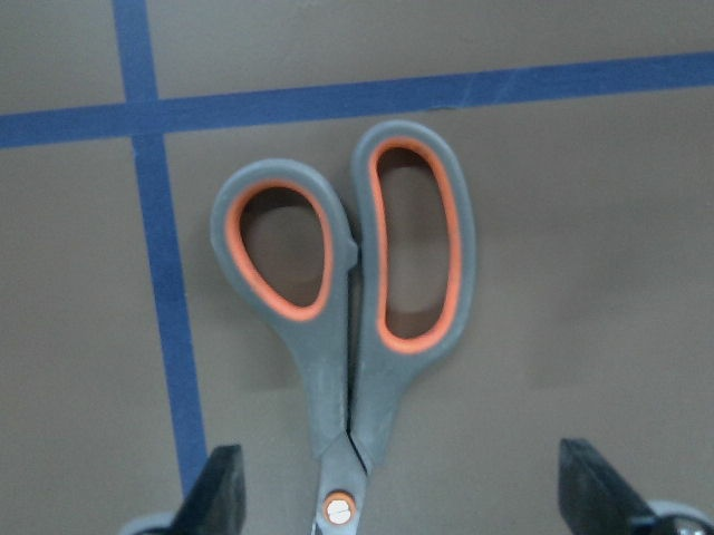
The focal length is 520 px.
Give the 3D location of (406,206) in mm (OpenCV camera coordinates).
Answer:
(15, -19, 161)

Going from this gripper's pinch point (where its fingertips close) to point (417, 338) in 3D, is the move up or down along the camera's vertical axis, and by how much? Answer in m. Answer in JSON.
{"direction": "up", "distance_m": 0.036}

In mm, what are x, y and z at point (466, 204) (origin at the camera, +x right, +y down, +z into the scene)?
(33, -20, 159)

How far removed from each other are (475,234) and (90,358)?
0.130m

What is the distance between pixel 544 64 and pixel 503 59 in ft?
0.041

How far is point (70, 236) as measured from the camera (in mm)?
162

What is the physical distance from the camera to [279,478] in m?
0.173

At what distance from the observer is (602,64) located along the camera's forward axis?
15.6cm

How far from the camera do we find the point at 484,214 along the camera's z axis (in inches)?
6.39

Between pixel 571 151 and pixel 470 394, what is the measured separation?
0.273 ft

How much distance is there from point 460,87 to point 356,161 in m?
0.039

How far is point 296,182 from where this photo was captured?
156 millimetres

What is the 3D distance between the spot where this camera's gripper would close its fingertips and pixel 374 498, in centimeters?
2.5

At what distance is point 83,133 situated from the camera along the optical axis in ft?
0.518

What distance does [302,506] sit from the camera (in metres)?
0.175

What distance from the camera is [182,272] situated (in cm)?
16.4

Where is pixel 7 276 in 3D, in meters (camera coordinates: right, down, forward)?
(-0.111, 0.002, 0.164)

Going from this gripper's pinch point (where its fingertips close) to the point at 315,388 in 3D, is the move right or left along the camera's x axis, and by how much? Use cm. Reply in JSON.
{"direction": "left", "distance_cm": 2.6}

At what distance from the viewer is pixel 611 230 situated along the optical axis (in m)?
0.163

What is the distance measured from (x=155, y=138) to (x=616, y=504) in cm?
15.6

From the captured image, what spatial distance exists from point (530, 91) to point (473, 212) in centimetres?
4.0

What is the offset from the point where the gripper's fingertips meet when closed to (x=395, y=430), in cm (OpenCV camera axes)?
(0.0, -0.4, 1.1)
